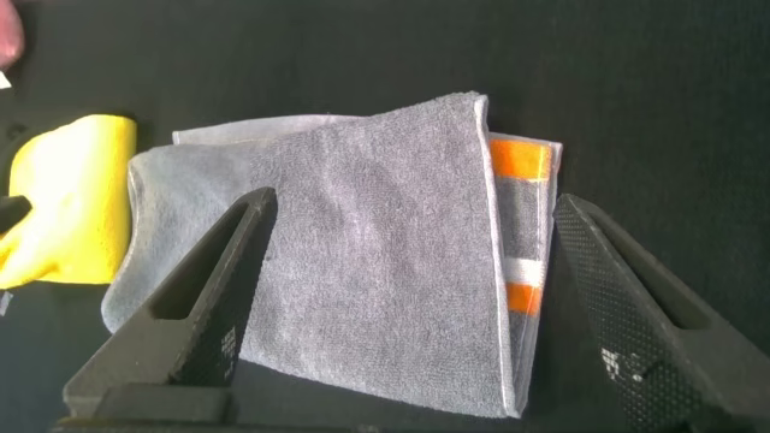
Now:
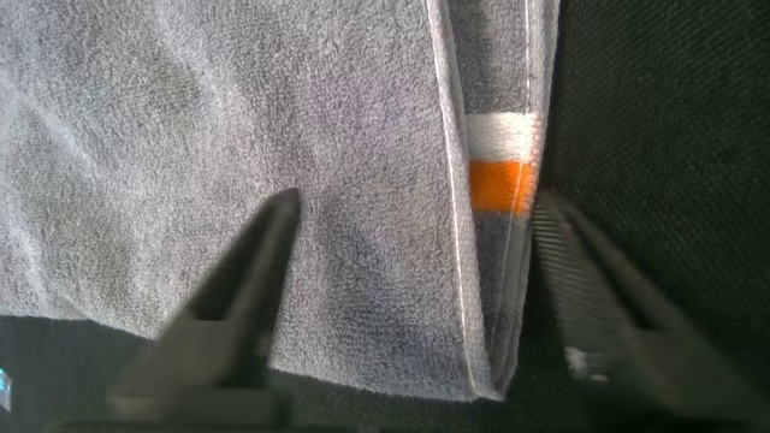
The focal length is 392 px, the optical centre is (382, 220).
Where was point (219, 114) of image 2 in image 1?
[356, 237]
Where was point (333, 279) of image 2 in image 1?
[424, 342]
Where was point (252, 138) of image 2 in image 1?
[378, 255]
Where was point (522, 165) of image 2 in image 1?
[534, 288]
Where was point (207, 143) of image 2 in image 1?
[345, 252]
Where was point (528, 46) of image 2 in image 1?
[539, 227]
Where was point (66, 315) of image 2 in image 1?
hidden
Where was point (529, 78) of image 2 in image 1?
[539, 244]
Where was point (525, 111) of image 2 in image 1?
[536, 260]
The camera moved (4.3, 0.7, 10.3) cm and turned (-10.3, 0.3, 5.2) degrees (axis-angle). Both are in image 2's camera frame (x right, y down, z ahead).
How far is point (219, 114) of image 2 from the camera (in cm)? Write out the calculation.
In image 1: (356, 237)
Lens distortion: small
With the camera's turn undone = (356, 237) rotated by (10.3, -0.3, -5.2) degrees = (352, 169)
Parallax in x = 352 − 219 = 133 px
Pixels from centre = 352 − 382 = -30 px
Depth = (focal length × move right − pixels from centre × move ahead) ÷ parallax = (392 × 4.3 − (-30) × 10.3) ÷ 133 = (1685.6 − (-309)) ÷ 133 = 1994.6 ÷ 133 = 15.0 cm
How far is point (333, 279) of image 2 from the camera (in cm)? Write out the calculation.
In image 1: (424, 342)
Lens distortion: small
With the camera's turn undone = (424, 342) rotated by (10.3, -0.3, -5.2) degrees = (428, 264)
Parallax in x = 428 − 333 = 95 px
Pixels from centre = 428 − 382 = 46 px
Depth = (focal length × move right − pixels from centre × move ahead) ÷ parallax = (392 × 4.3 − 46 × 10.3) ÷ 95 = (1685.6 − 473.8) ÷ 95 = 1211.8 ÷ 95 = 12.8 cm
